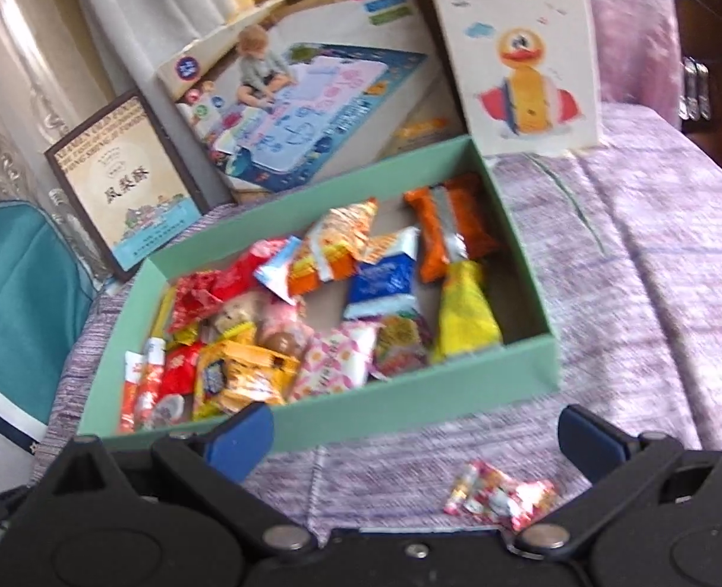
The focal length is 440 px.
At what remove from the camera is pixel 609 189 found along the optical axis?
0.337 m

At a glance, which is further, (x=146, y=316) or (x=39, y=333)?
(x=39, y=333)

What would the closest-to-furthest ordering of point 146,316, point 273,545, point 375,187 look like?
point 273,545, point 375,187, point 146,316

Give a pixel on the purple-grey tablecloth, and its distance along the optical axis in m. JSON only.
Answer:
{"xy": [694, 278], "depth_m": 0.252}

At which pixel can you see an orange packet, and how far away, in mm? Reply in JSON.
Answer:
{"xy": [448, 223], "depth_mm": 349}

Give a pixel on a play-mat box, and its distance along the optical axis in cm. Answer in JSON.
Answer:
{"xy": [302, 81], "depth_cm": 45.4}

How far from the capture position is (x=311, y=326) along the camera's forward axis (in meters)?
0.366

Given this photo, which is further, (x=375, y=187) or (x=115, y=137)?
(x=115, y=137)

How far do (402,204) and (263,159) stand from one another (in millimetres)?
210

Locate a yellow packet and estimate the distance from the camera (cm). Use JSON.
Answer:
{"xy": [466, 313], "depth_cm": 25.2}

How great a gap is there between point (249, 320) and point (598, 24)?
20.46 inches

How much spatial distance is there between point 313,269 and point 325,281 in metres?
0.014

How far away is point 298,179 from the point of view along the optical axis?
54.9 cm

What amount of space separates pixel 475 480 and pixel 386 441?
0.216 ft

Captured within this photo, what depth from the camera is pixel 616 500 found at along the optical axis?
0.057 meters

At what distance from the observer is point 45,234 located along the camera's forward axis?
1.796 feet

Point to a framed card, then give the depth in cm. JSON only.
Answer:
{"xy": [127, 187], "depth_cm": 53.8}

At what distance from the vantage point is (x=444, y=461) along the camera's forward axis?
24.7 cm

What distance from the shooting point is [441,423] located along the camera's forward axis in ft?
0.871

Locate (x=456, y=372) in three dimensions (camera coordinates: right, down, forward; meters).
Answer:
(0.049, 0.041, 0.223)

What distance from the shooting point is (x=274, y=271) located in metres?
0.368

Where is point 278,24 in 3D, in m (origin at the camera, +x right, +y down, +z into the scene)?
(-0.096, -0.286, 0.406)

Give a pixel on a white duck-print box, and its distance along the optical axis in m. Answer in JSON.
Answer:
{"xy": [516, 39], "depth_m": 0.337}
